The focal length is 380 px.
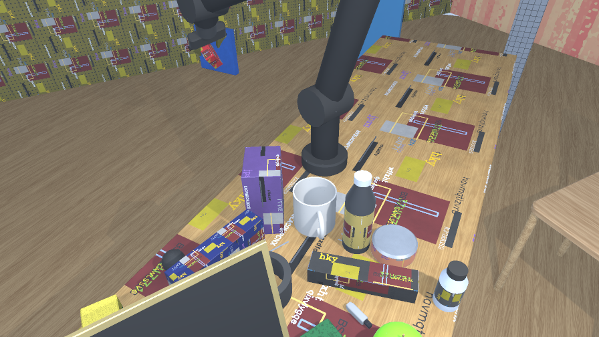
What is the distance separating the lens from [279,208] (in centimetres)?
72.8

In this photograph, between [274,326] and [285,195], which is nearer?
[274,326]

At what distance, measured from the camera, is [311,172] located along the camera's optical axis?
3.003 feet

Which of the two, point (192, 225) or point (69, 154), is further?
point (69, 154)

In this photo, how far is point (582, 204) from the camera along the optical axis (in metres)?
1.240

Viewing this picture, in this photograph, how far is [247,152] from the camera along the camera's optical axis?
73.7cm

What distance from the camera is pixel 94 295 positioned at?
5.049 feet

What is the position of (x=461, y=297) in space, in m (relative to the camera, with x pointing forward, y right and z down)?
(0.608, 0.262, 0.208)

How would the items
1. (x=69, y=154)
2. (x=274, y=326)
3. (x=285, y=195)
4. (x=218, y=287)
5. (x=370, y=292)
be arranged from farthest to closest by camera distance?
(x=69, y=154) → (x=285, y=195) → (x=370, y=292) → (x=274, y=326) → (x=218, y=287)

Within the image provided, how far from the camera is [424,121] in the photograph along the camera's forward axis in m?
1.101

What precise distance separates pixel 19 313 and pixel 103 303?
3.997 ft

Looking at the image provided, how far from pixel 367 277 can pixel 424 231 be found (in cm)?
19.7

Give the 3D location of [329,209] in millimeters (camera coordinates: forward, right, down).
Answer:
(728, 58, 80)

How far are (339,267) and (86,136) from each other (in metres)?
2.368

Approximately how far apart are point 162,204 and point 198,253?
1.429m

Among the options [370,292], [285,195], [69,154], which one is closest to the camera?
[370,292]

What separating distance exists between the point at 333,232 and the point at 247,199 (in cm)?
19.5

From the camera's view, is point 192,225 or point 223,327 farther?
point 192,225

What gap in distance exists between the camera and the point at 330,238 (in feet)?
2.496

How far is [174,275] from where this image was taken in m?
0.596

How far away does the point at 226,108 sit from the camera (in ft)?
8.951

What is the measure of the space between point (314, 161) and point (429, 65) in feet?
2.513

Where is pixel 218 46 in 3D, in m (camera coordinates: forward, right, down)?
(1.142, -0.246, -0.370)
